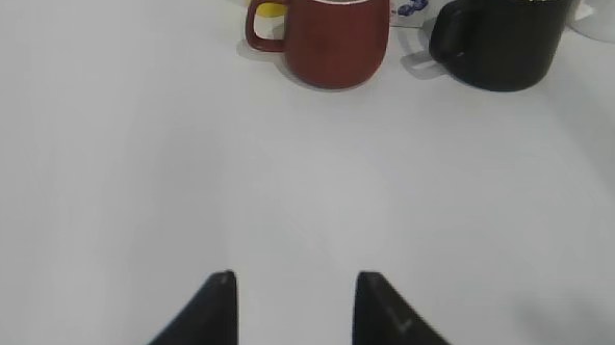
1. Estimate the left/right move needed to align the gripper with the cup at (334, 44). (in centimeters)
right by 3.6
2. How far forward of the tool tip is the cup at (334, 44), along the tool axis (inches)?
12.1
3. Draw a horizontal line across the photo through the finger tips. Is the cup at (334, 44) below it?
no
